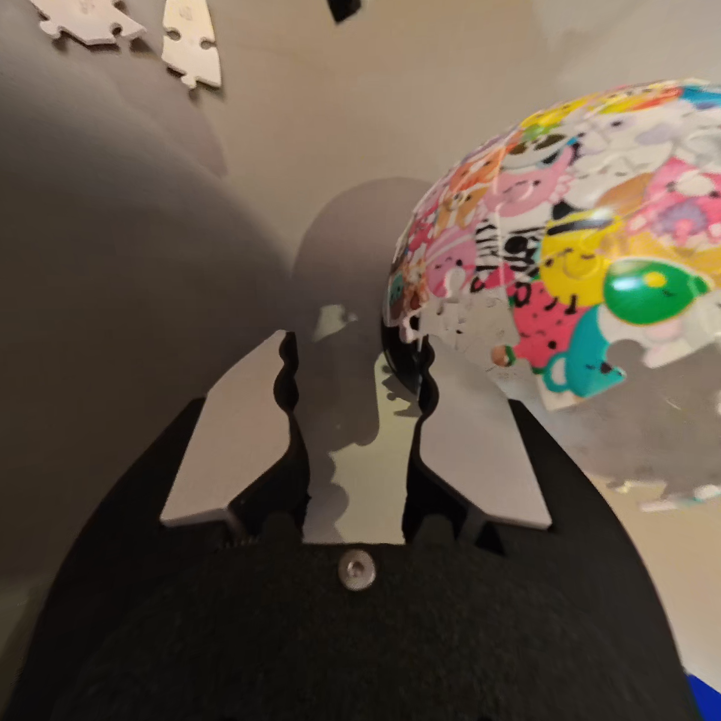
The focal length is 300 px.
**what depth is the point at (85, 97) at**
13.3 centimetres

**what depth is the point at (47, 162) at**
13.1 centimetres

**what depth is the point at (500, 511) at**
6.2 centimetres

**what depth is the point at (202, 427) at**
7.9 centimetres

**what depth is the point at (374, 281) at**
16.8 centimetres

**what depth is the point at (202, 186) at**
14.6 centimetres

